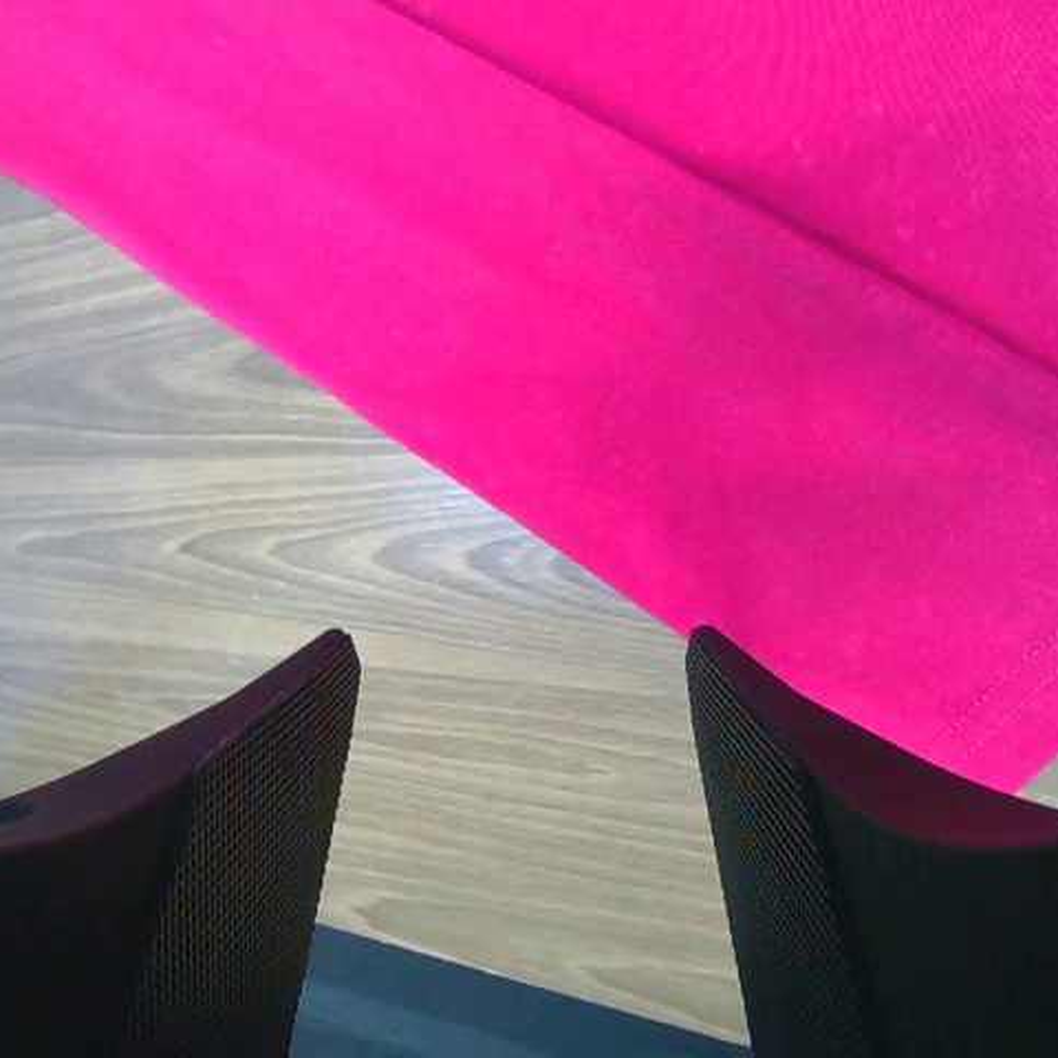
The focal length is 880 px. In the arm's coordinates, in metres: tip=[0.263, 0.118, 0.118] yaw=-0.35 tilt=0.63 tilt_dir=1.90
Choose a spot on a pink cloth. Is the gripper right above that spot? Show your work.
Pink cloth: at (832, 318)
Going straight down, the gripper lands at: (686, 472)
Offset right in the image ≈ 0.034 m
Offset up in the image ≈ 0.042 m
Image right, in the arm's axes = (cos(yaw), sin(yaw)) = (cos(-0.35), sin(-0.35)) = (0.939, -0.343)
Image up, in the arm's axes = (-sin(yaw), cos(yaw)) = (0.343, 0.939)
Move = offset right × image right + offset up × image up = 0.034 × (0.939, -0.343) + 0.042 × (0.343, 0.939) = (0.046, 0.028) m
Goal = tip + move = (0.263, 0.118) + (0.046, 0.028) = (0.309, 0.146) m
Distance to move = √(0.046² + 0.028²) = 0.054 m
Lined up (within 0.02 m)? 0.054 ≥ 0.02, so no
